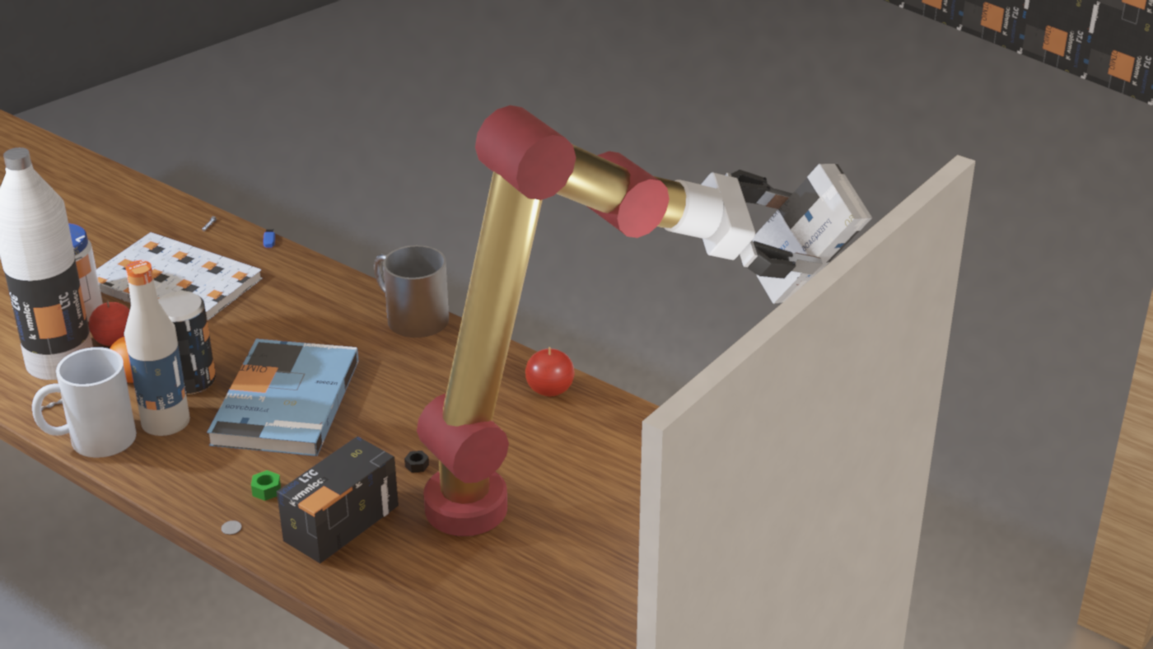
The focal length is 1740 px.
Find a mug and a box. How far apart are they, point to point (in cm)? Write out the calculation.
Mug: pixel (91, 403), depth: about 208.0 cm
Box: pixel (813, 225), depth: about 212.8 cm
Gap across the image: about 89.7 cm
Depth gap = 212.8 - 208.0 = 4.8 cm
Straight-line distance = sqrt(gap across the image^2 + depth gap^2) = sqrt(89.7^2 + 4.8^2) = 89.8 cm
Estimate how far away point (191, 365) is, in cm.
220.2
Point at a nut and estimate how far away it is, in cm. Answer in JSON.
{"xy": [265, 485], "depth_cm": 208.2}
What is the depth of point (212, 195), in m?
4.276
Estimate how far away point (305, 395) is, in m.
2.194
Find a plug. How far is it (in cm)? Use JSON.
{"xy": [269, 238], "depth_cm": 252.3}
